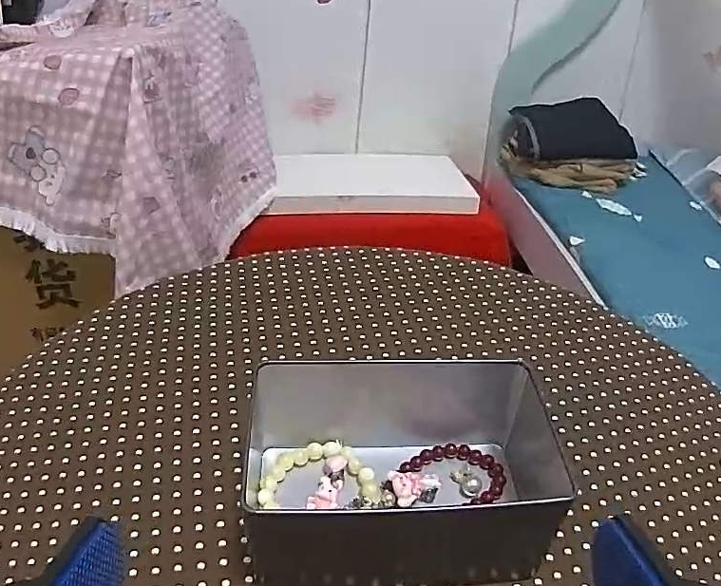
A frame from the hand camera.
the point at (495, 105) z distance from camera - 1606 millimetres
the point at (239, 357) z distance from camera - 405 millimetres
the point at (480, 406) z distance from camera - 321 millimetres
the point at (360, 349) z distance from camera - 418 millimetres
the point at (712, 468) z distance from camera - 330 millimetres
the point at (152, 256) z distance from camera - 877 millimetres
